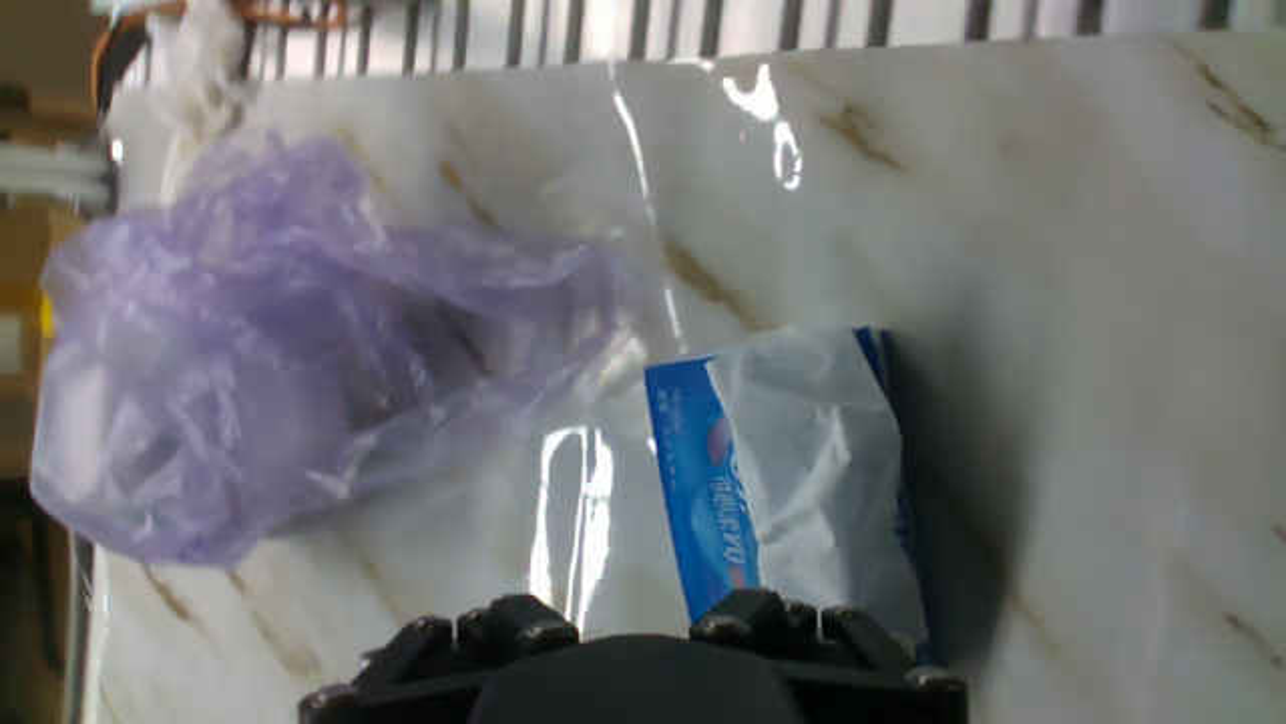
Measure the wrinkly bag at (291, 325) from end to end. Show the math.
Actual size ≈ 26.1 cm
Edge pixels: (37, 435), (512, 231)
Size in pixels = √((512 - 37)² + (435 - 231)²) = 517 px
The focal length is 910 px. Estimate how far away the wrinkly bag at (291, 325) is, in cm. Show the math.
Depth = focal length × actual size / size in pixels = 910 × 26.1 / 517 = 45.9 cm
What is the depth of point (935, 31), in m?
0.360
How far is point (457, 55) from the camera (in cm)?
50.2
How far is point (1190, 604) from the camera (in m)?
0.318
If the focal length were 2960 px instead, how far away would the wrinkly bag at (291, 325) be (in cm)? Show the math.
Depth = focal length × actual size / size in pixels = 2960 × 26.1 / 517 = 149.4 cm
